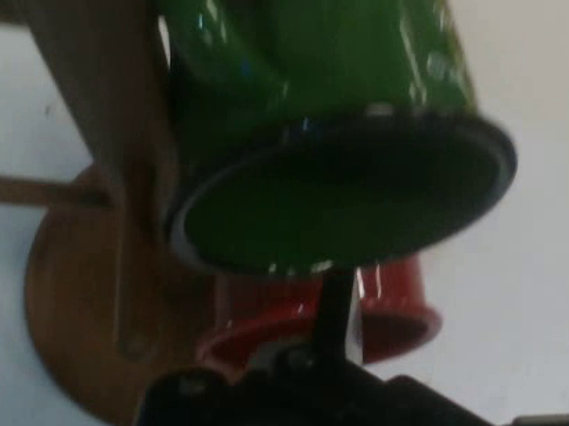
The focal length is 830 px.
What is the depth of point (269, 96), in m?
0.187
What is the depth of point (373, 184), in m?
0.241
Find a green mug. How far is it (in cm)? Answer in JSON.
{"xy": [363, 118], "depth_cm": 18.2}
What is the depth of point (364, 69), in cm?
19.0
